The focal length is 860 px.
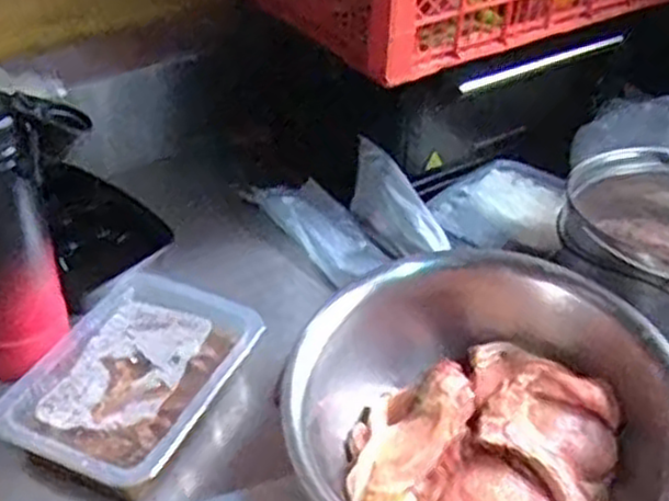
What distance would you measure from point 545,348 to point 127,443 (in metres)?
0.327

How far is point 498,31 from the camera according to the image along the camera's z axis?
0.785 m

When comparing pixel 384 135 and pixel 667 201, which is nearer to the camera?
pixel 667 201

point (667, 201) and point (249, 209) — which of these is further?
point (249, 209)

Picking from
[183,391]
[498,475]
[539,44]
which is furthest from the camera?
[539,44]

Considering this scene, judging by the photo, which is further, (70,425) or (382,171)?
(382,171)

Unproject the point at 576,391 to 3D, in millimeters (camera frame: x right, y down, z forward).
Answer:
(173, 101, 626)

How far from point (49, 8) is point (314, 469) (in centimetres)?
53.4

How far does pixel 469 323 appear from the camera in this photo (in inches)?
28.50

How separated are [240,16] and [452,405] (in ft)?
1.543

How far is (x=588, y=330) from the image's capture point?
65.6 cm

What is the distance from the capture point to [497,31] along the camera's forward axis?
784 mm

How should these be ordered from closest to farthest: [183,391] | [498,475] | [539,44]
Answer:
[498,475] < [183,391] < [539,44]

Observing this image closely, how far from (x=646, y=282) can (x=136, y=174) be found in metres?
0.528

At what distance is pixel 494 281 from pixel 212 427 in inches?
10.00

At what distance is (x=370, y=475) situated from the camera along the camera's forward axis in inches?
23.92

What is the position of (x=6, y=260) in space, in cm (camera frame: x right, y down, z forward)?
(-25.1, 0.7, 65.7)

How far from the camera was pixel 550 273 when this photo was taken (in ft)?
2.171

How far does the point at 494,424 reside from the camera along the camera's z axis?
1.957 feet

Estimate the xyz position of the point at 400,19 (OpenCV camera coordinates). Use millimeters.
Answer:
(55, -192, 700)

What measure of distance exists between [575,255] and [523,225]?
0.446 ft

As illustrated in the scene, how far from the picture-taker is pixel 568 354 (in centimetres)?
67.9

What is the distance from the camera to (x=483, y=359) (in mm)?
672
